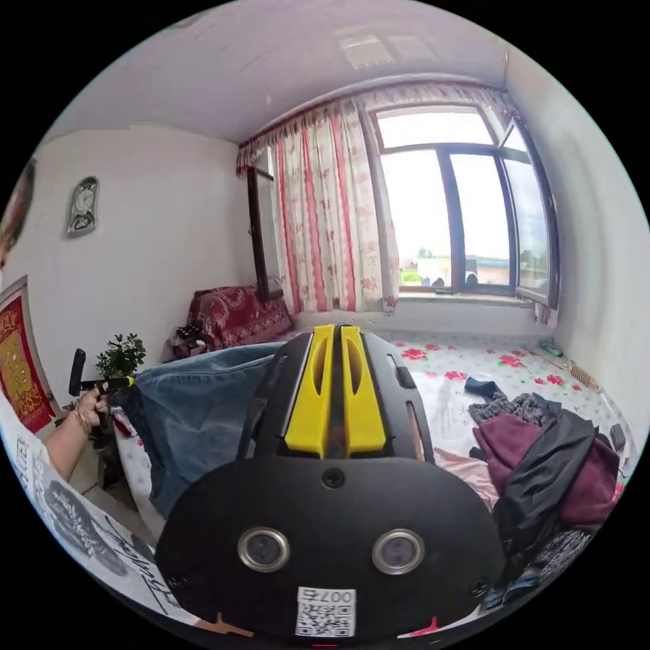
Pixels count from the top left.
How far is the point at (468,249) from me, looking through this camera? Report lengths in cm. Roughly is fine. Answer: 152 centimeters from the camera.
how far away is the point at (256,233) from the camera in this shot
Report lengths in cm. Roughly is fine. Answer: About 176 centimeters from the camera.
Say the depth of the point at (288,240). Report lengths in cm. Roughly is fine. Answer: The depth is 202 centimeters.
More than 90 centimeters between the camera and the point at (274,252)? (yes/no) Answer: yes
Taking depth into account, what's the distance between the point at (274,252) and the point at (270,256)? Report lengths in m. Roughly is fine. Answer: I'd say 0.10 meters.
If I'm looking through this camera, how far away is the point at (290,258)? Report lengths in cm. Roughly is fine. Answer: 209 centimeters.
